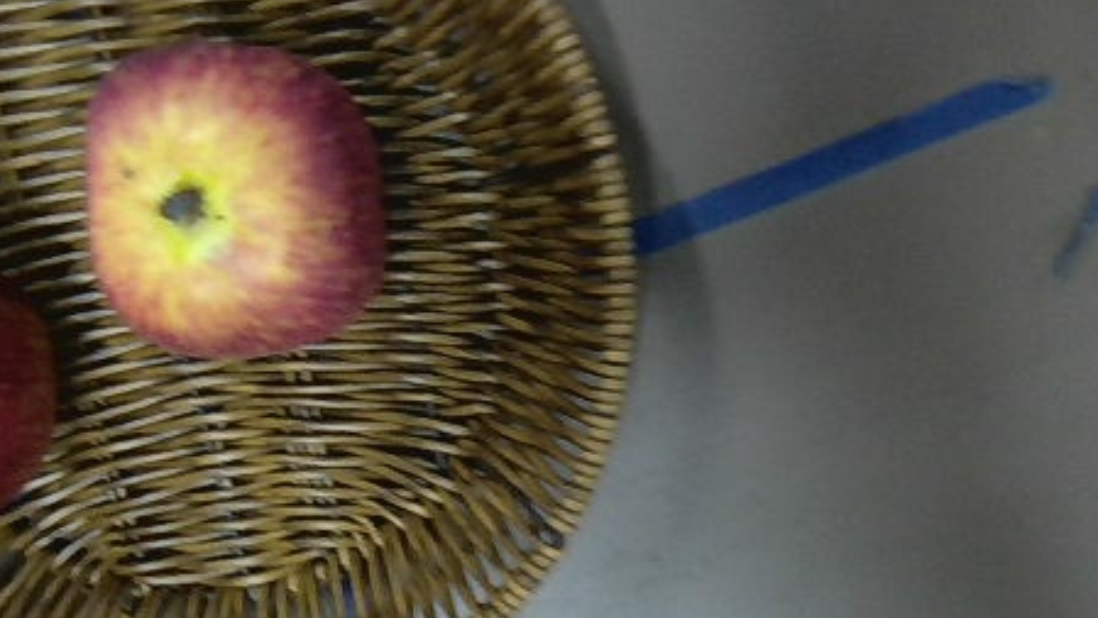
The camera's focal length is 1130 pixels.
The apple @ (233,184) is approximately 5.9 cm in width.
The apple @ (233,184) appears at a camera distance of 22.2 cm.
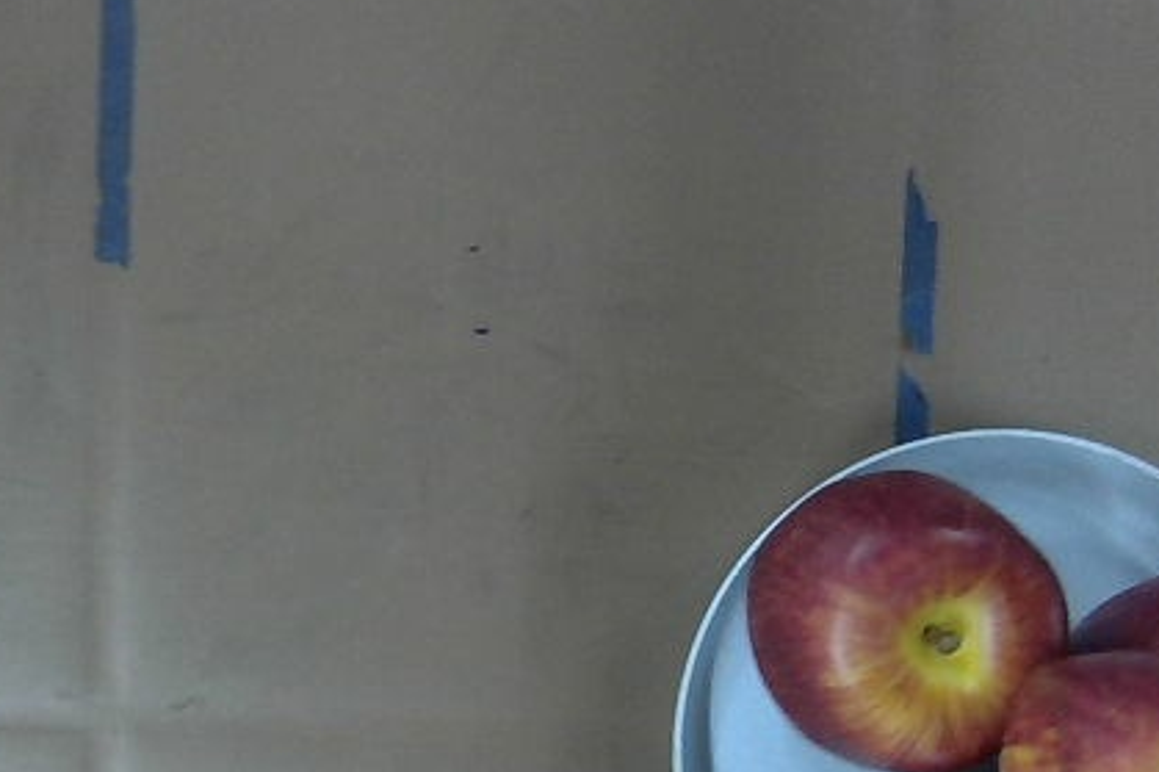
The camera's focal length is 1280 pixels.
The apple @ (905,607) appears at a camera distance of 31.0 cm.
